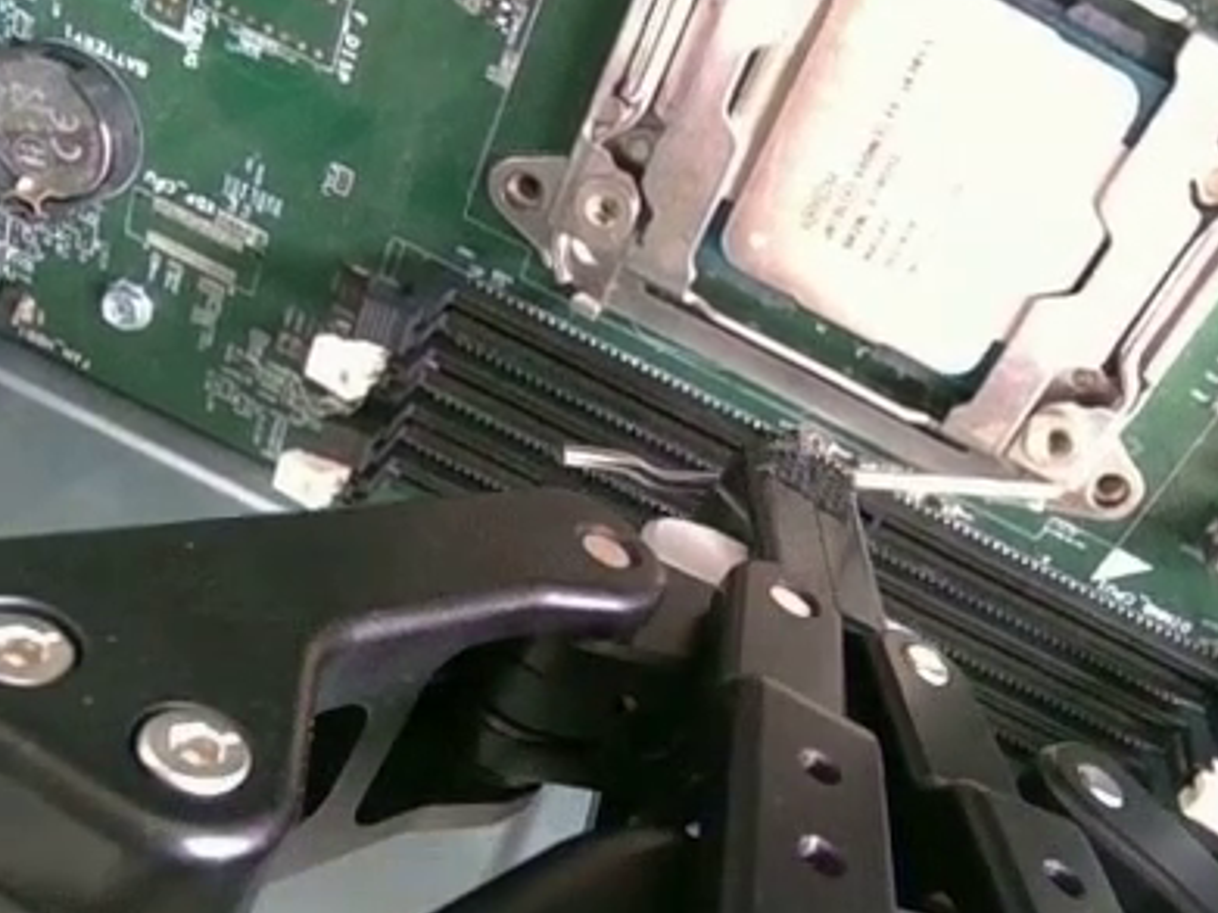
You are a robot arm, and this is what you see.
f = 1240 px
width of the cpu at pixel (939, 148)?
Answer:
About 4.4 cm.
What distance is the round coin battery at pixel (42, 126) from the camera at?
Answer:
About 17.5 cm.
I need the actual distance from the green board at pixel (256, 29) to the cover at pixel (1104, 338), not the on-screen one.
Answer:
About 12.2 cm.
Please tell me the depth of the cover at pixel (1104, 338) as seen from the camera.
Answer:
About 16.2 cm.
